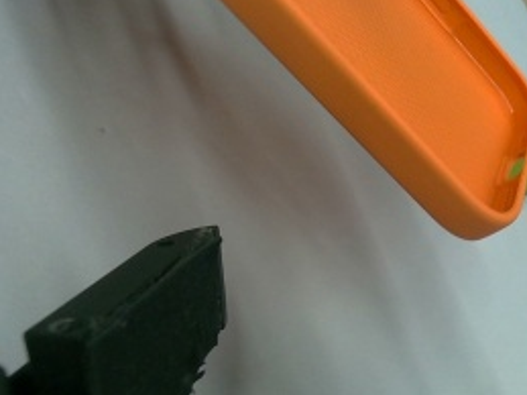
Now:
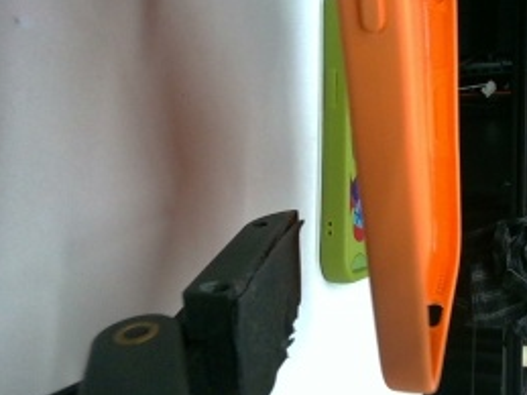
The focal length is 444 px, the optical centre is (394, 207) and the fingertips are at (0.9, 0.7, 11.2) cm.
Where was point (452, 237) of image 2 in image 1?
[526, 95]
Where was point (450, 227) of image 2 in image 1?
[519, 87]
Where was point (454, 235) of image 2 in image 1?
out of view
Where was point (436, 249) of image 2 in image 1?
[513, 110]
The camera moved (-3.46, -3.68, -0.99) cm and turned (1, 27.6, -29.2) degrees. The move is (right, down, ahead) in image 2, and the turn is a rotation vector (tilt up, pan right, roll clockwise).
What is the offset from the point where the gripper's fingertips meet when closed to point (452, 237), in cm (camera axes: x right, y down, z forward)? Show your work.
Same point in image 1: (526, 95)
Lens distortion: small
Without the rotation = (526, 95) rotated by (-1, -27.6, 29.2) degrees = (351, 130)
Parallax in y = 130 - 237 = -107 px
Pixels from centre = 130 - 207 = -77 px
Depth = (focal length * move down - pixels from centre * move ahead) / parallax = (444 * (-3.68) - (-77) * (-0.99)) / (-107) = (-1633.92 - 76.23) / (-107) = -1710.15 / (-107) = 16.0 cm
Right of the camera = (x - centre x) * depth / focal length = (452 - 394) * 16.0 / 444 = 2.1 cm
Down from the camera = (y - centre y) * depth / focal length = (237 - 207) * 16.0 / 444 = 1.1 cm
From the fingertips = (right, down, depth) - fingertips = (2.1, 1.1, 16.0) - (0.9, 0.7, 11.2) = (1.2, 0.4, 4.8) cm
Between the fingers? no
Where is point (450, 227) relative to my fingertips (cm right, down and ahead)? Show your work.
Same point in image 1: (519, 87)
Lens distortion: small
Without the rotation = (519, 87) rotated by (-1, -27.6, 29.2) degrees = (349, 120)
Parallax in y = 120 - 227 = -107 px
Pixels from centre = 120 - 207 = -87 px
Depth = (focal length * move down - pixels from centre * move ahead) / parallax = (444 * (-3.68) - (-87) * (-0.99)) / (-107) = (-1633.92 - 86.13) / (-107) = -1720.05 / (-107) = 16.1 cm
Right of the camera = (x - centre x) * depth / focal length = (450 - 394) * 16.1 / 444 = 2.0 cm
Down from the camera = (y - centre y) * depth / focal length = (227 - 207) * 16.1 / 444 = 0.7 cm
From the fingertips = (right, down, depth) - fingertips = (2.0, 0.7, 16.1) - (0.9, 0.7, 11.2) = (1.1, 0.0, 4.9) cm
Between the fingers? no
